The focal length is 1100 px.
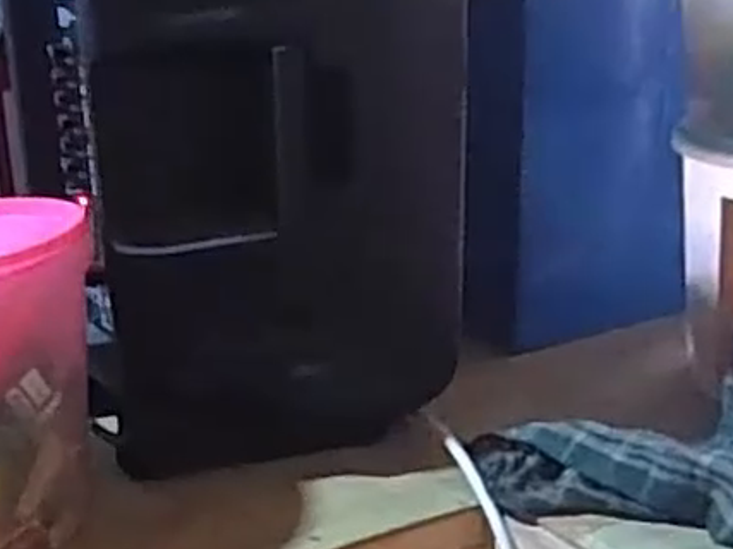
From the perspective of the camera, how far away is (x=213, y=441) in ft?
3.171

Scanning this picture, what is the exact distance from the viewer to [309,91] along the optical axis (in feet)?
2.784

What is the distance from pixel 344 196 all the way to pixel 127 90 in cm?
19.2

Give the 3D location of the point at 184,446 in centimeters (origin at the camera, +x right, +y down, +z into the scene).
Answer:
(-16.1, 15.3, 95.7)

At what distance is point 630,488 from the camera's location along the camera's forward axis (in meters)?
0.863

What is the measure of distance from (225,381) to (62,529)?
200mm

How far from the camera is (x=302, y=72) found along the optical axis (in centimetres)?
84.0

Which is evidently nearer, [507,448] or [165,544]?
[165,544]

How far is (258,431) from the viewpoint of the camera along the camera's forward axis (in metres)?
0.974

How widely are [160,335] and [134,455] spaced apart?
0.119m

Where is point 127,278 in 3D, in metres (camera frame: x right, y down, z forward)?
(-0.194, 0.003, 0.878)

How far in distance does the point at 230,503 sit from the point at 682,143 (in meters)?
0.513

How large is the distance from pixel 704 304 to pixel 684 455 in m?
0.277

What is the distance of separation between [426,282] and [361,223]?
7.7 cm

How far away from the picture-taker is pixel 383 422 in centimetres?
98.7

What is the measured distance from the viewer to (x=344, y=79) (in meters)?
0.857

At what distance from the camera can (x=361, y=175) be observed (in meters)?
0.900

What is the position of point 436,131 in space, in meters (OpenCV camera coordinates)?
(0.048, -0.111, 0.914)

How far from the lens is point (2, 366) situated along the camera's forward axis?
73.1cm
